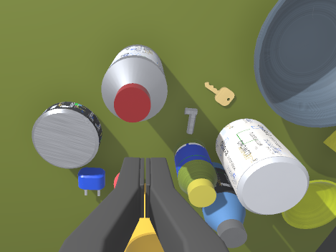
(1) Depth reading at the can at [261, 167] in cm? Format: JSON
Solution: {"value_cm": 28.1}
(2) Kindly provide the distance between the point at [208, 187] and the bottle at [135, 85]. [cm] Format: JSON
Solution: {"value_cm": 14.3}
(3) Which of the two, the bottle at [135, 85] or the hex key at [190, 119], is further from the camera? Format: JSON
Solution: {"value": "hex key"}
(4) Quick check: how far is the can at [261, 167] from the bowl at [320, 48] in cm? Format: JSON
Solution: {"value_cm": 17.3}
(5) The point at [146, 109] and the bowl at [320, 48]: which one is nearer to the camera? Format: JSON
Solution: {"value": "point at [146, 109]"}
(6) Compute the depth of the point at [208, 187] in camera coordinates. [cm] Format: JSON
Solution: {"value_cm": 29.9}
(7) the depth at the point at [315, 193] in cm? Format: JSON
Solution: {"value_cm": 43.3}
